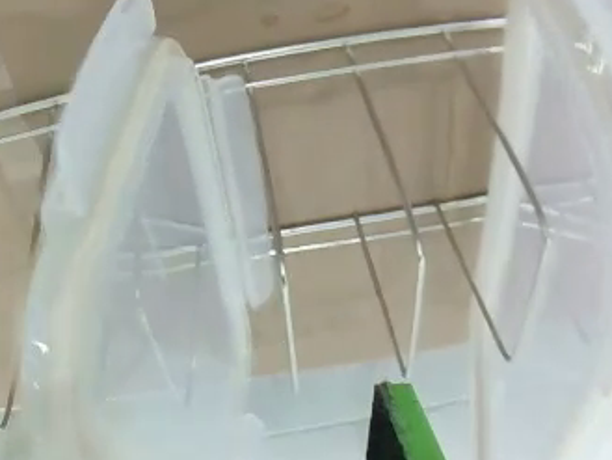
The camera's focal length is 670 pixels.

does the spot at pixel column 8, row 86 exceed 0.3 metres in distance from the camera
No.
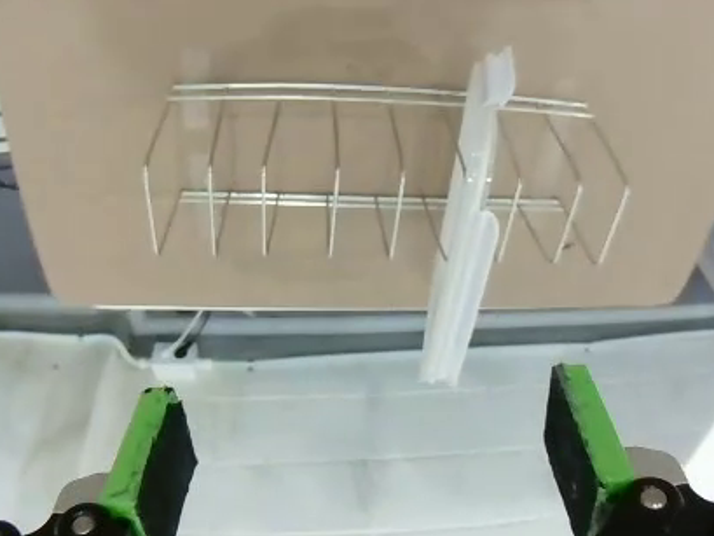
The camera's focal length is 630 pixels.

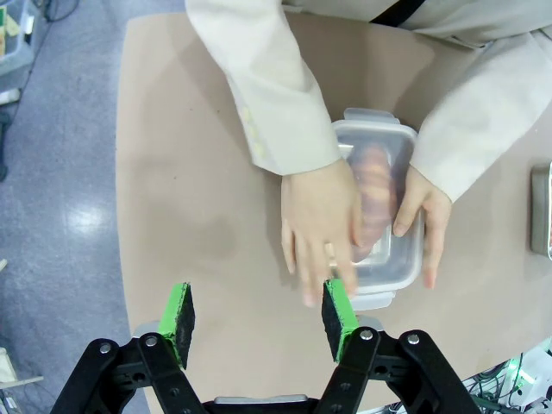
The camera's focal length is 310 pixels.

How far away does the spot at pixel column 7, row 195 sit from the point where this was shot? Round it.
1.09 metres.
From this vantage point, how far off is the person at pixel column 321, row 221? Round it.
0.30 metres.
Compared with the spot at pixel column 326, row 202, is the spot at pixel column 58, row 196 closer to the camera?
No.
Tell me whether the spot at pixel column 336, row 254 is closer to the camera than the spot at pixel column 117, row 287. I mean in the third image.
Yes.
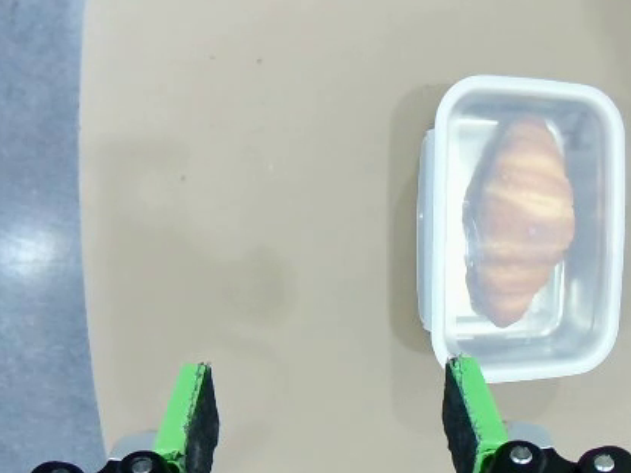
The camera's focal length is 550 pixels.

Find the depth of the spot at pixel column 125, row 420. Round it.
0.38 metres.
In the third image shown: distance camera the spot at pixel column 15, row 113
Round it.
1.06 metres.
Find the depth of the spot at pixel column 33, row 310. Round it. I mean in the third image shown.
1.14 metres.
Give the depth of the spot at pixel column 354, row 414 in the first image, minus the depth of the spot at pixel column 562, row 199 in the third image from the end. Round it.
0.97 metres.
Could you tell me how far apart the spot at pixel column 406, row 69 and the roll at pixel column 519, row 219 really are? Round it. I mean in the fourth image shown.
0.13 metres.
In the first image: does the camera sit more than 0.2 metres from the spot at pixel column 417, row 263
Yes.
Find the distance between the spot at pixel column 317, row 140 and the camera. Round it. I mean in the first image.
0.27 metres.
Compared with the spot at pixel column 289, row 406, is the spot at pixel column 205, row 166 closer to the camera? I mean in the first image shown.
Yes.
